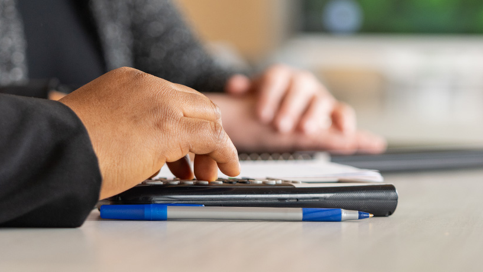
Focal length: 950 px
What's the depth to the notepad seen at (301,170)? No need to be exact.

The notepad seen at (301,170) appears at a camera distance of 63 centimetres.

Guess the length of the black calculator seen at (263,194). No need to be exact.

The true length of the black calculator seen at (263,194), not its pixel size, is 15 centimetres.

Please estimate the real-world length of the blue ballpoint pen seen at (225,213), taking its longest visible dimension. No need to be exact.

The estimated length of the blue ballpoint pen seen at (225,213) is 14 centimetres.

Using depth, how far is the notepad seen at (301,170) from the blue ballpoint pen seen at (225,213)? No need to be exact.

The notepad seen at (301,170) and the blue ballpoint pen seen at (225,213) are 15 centimetres apart.

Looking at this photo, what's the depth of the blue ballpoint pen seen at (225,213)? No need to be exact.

The estimated depth of the blue ballpoint pen seen at (225,213) from the camera is 49 centimetres.

